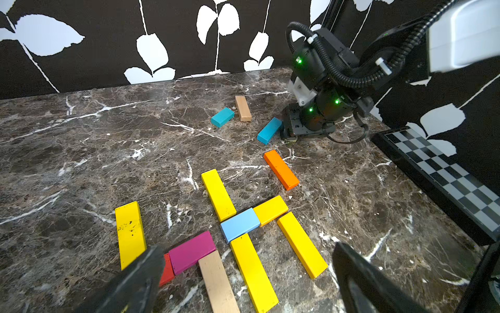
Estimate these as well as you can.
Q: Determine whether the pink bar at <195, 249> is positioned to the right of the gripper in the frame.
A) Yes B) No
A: B
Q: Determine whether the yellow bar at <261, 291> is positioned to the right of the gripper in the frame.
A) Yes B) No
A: A
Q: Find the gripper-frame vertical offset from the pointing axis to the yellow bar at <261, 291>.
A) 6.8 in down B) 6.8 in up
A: A
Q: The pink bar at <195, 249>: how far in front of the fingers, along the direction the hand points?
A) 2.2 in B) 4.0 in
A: B
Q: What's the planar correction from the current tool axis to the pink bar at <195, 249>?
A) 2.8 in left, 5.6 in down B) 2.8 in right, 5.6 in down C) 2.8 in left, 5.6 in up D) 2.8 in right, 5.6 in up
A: A
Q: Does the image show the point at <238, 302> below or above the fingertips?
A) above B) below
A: B
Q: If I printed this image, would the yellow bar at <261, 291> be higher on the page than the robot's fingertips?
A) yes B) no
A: B
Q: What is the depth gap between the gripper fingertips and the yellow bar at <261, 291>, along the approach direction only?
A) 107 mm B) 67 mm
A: B
